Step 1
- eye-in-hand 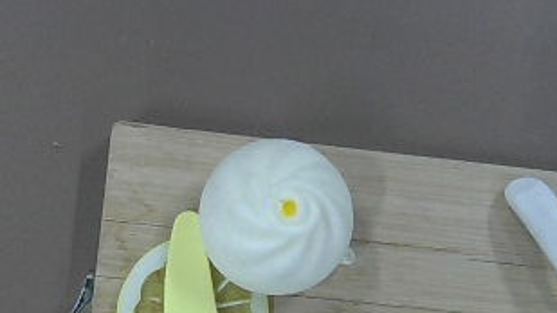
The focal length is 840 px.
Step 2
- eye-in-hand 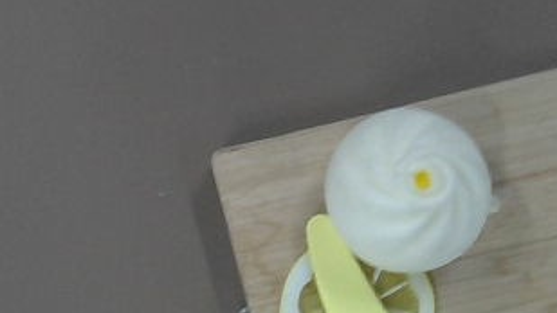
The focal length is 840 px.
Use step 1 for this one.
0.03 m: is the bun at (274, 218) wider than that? Yes
